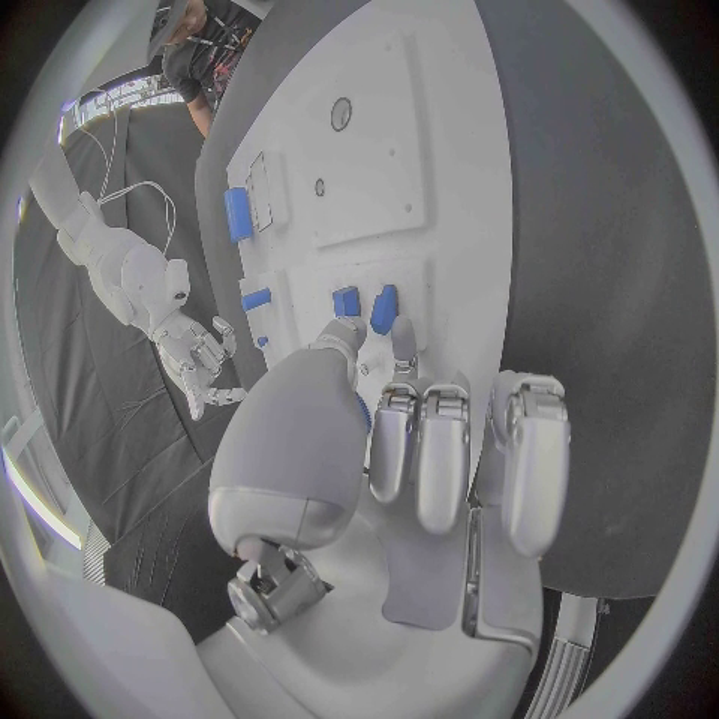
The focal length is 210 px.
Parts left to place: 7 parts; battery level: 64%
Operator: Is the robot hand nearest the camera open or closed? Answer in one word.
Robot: Open
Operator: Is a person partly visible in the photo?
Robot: Yes, a person is partly visible at the top left.
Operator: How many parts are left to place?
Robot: There are 7 parts left to place.
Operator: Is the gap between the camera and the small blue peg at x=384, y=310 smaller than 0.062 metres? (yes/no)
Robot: No.
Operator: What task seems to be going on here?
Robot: Handling small blue parts on a white board
